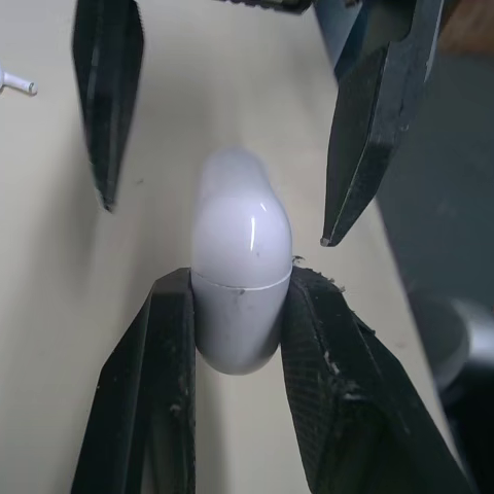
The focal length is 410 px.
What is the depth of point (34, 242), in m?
0.18
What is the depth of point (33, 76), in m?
0.24
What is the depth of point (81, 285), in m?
0.17
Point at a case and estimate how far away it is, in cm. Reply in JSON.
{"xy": [241, 278], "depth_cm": 7.4}
